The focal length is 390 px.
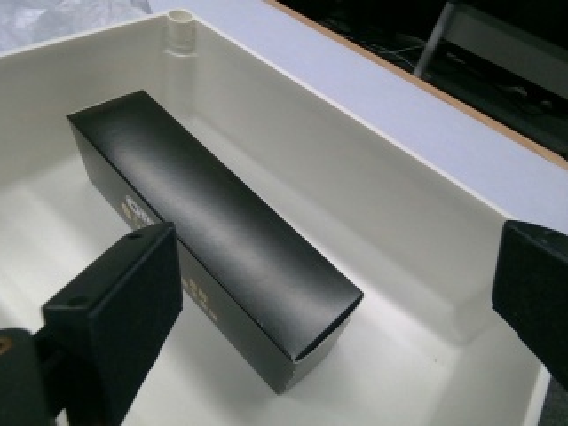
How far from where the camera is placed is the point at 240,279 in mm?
175

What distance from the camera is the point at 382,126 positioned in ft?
1.211

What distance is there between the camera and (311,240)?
0.882 feet

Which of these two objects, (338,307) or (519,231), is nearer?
(519,231)

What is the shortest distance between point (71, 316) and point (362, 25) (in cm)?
223.8

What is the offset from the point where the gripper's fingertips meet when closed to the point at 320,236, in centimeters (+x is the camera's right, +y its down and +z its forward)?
(1.2, 1.0, 16.0)

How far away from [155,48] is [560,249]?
10.81 inches

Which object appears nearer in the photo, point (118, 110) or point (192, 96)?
point (118, 110)

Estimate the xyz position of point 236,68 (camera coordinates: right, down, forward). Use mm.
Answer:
(-32, -99, 266)

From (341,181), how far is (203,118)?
13.0 cm

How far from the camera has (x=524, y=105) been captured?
6.394 ft

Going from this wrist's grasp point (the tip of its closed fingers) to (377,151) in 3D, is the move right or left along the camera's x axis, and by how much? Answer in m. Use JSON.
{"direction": "right", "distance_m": 0.042}

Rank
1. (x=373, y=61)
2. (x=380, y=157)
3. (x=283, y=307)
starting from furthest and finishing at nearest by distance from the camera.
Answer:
1. (x=373, y=61)
2. (x=380, y=157)
3. (x=283, y=307)

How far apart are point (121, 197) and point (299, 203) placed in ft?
0.394

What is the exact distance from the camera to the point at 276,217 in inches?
7.85

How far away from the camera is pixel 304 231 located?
0.892 feet

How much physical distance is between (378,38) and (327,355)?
211.5 cm

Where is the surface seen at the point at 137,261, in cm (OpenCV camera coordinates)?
(-2.8, 0.9, 7.6)

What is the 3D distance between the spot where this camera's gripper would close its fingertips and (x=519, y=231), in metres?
0.048

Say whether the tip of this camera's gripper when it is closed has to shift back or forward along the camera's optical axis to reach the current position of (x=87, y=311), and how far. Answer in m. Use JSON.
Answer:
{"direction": "back", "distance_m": 0.051}

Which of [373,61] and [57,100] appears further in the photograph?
[373,61]

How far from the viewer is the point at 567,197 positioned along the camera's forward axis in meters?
0.355

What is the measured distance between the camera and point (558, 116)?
1.948 metres

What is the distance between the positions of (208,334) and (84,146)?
0.129 meters

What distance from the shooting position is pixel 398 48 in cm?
197.8

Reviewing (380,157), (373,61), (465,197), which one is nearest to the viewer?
(465,197)

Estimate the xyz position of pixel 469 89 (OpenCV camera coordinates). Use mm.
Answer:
(957, -636, 1935)
